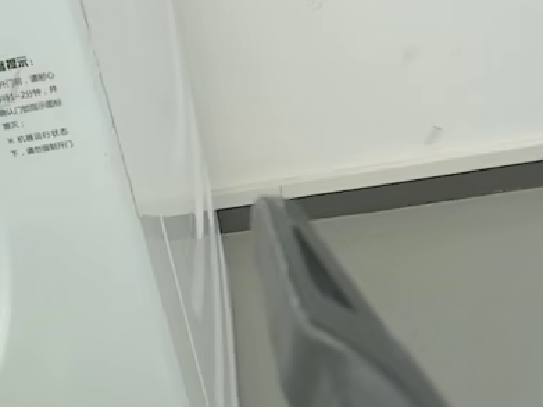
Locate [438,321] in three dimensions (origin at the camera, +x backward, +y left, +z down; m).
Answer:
(-0.852, -0.183, 0.134)

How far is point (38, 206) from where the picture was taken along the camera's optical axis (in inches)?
12.08

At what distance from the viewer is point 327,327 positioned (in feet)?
0.289

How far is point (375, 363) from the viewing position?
0.277 feet

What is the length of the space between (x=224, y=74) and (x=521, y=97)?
37.7 centimetres

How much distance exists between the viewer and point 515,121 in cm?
97.8

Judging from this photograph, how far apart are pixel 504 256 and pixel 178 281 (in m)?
0.618

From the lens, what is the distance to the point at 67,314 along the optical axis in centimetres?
34.3

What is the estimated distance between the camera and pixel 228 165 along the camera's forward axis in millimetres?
985

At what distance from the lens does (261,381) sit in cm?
80.0

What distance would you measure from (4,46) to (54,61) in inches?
0.85

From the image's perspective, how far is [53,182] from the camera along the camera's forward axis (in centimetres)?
30.1

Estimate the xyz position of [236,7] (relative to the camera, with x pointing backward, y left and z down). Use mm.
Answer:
(-859, 44, -245)

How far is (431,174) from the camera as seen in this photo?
0.997 metres

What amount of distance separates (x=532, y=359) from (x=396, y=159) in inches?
12.48

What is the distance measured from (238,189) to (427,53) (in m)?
0.304

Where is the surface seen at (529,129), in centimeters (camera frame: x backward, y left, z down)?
(-98.4, -32.6, -9.7)
